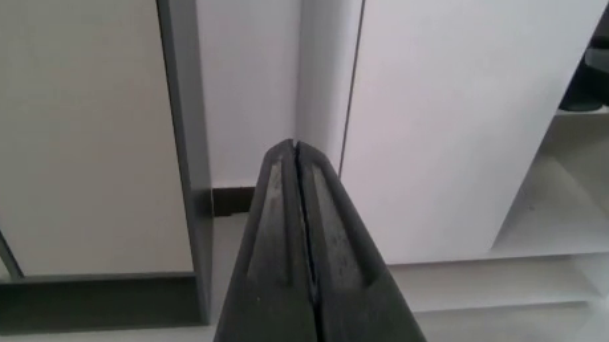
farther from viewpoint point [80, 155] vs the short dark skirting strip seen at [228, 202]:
The short dark skirting strip seen at [228, 202]
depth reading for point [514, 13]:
41.3 centimeters
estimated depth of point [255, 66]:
67.2 centimeters
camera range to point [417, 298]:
69.2 centimeters
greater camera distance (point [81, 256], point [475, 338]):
Point [475, 338]
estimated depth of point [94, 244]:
49.6 centimeters
